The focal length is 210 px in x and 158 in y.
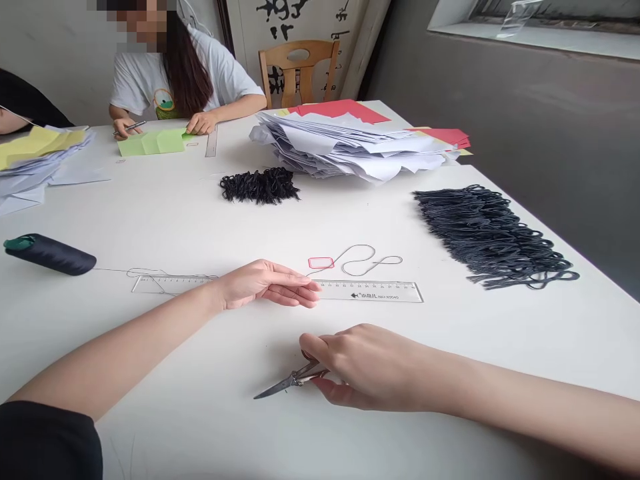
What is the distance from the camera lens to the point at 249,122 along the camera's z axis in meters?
0.724

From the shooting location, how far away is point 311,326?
0.275 m

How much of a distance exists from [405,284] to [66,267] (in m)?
0.523

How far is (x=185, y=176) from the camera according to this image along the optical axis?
49.1cm

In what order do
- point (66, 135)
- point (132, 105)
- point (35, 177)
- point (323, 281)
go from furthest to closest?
point (132, 105)
point (66, 135)
point (35, 177)
point (323, 281)

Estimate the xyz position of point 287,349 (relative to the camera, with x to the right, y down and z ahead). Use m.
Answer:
(-0.040, 0.175, 0.252)

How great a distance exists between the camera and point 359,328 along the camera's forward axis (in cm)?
23.0

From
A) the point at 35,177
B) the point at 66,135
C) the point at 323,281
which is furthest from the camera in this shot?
the point at 66,135

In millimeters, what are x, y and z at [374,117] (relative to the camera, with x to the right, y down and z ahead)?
(160, -522, 755)

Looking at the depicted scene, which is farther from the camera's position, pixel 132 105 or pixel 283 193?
pixel 132 105

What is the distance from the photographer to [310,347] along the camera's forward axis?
0.214 metres

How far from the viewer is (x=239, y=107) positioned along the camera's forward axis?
2.418 feet

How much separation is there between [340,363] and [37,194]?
0.831 metres

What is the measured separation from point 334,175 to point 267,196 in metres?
0.164

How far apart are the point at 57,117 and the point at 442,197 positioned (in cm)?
161.5

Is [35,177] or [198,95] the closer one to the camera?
[35,177]

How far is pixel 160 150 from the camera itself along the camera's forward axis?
0.554 m

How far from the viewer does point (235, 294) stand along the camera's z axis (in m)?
0.224

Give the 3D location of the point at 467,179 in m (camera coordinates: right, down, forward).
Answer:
(0.285, -0.165, 0.536)

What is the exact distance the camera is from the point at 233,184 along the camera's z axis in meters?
0.442

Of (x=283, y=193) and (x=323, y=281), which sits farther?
(x=283, y=193)

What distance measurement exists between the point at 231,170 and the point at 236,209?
209 mm

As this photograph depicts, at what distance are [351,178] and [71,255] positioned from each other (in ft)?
1.832
